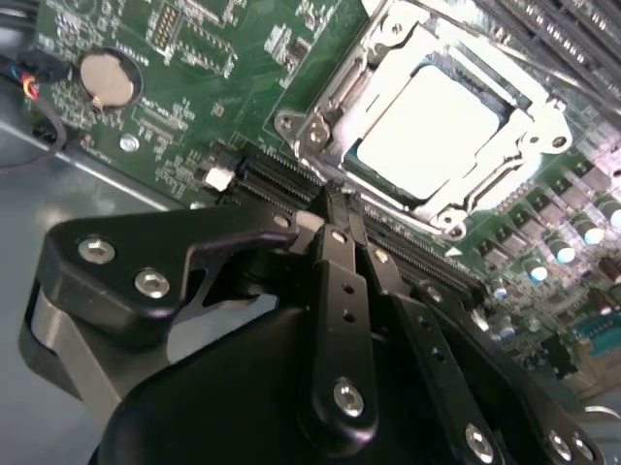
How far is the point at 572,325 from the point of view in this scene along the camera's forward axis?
0.214 meters

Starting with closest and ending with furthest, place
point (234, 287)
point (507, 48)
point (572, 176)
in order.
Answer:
1. point (234, 287)
2. point (507, 48)
3. point (572, 176)

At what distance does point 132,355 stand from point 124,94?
0.384 ft

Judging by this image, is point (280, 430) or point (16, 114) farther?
point (16, 114)

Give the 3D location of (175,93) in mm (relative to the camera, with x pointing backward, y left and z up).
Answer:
(-152, 53, 55)

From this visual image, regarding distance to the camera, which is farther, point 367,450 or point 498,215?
point 498,215

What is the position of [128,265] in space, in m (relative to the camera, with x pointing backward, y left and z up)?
(-0.071, 0.033, -0.007)

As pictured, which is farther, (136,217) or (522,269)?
(522,269)

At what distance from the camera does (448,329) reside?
0.105 m

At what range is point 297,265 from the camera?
11.3cm

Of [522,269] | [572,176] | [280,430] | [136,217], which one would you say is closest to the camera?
[280,430]

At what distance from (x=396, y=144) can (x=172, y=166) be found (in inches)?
3.84

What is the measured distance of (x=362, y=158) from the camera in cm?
15.4

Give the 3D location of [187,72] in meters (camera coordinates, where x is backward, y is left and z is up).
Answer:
(-0.147, 0.046, 0.061)

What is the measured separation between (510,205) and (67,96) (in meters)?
0.195

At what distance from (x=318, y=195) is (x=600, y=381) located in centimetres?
18.3

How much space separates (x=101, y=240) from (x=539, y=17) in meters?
0.147

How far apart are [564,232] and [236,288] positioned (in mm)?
157

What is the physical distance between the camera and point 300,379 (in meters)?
0.068

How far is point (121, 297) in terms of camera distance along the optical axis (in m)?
0.064

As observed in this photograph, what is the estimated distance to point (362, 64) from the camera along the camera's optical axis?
0.134 meters

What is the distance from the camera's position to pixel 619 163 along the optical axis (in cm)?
15.6

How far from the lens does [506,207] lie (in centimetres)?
17.2
